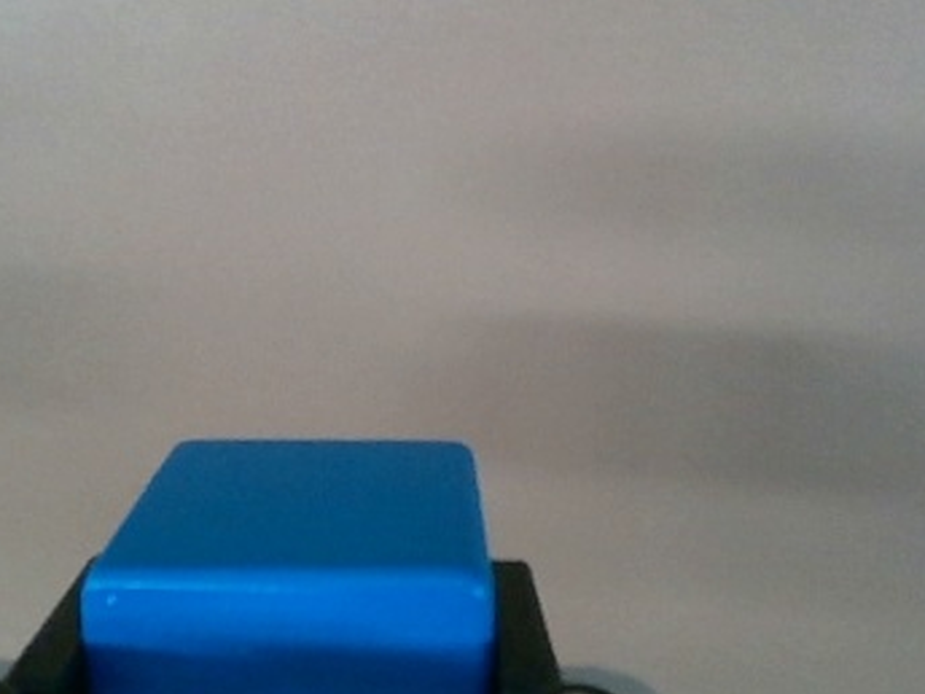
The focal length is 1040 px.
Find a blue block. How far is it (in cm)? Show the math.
Pixel: (289, 603)
Edges: (90, 660), (490, 660)
Apparent span = 490 − 90 = 400 px
Physical span ≈ 5.0 cm
Depth = focal length × physical span ÷ apparent span = 1040 × 5.0 ÷ 400 = 13.0 cm
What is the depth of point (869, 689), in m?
0.39
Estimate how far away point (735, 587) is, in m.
0.39
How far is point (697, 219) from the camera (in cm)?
36.0
